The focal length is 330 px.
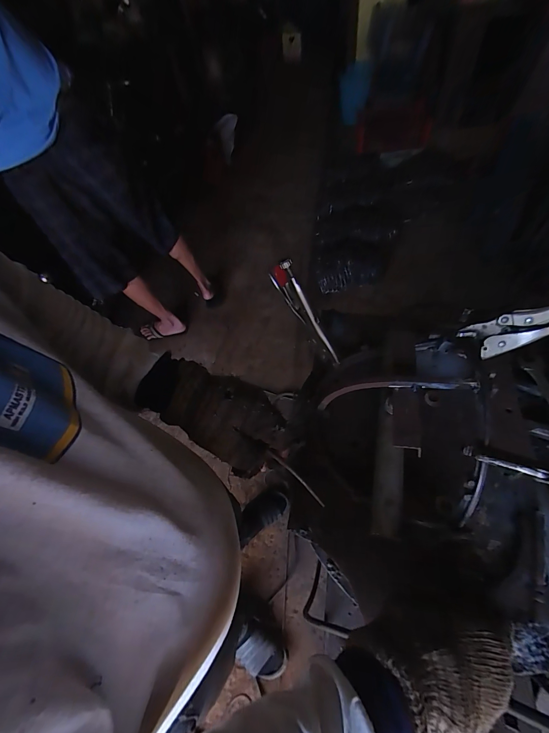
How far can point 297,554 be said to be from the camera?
3.686 feet

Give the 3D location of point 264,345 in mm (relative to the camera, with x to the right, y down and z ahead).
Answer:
(-53, -113, 1730)

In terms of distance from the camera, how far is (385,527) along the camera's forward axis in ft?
1.14

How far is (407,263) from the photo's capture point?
5.707ft

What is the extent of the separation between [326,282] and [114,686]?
1.76m

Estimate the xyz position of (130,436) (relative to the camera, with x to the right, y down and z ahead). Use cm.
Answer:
(-10.8, 5.2, 24.6)

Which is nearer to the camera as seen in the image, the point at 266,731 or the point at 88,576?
the point at 88,576

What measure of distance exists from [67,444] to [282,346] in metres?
1.53

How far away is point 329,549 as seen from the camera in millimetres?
380

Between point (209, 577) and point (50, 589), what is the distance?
0.12 meters

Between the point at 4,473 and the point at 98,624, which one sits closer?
the point at 4,473

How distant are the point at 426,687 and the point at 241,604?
0.95m

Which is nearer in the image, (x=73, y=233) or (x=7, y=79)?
(x=7, y=79)

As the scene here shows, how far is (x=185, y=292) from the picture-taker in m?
1.77

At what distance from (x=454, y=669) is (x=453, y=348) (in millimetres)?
381

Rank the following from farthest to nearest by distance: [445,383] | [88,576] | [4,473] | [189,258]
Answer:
[189,258], [445,383], [88,576], [4,473]

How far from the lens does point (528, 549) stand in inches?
14.04

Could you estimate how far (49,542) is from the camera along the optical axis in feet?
0.60

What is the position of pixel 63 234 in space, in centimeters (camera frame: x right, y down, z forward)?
(-66.7, -41.8, 103.8)

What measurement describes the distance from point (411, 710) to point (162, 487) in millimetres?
238

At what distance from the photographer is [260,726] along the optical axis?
0.22 metres

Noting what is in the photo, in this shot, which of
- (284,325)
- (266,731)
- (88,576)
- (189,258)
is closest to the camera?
(88,576)

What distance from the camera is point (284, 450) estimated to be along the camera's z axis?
14.61 inches
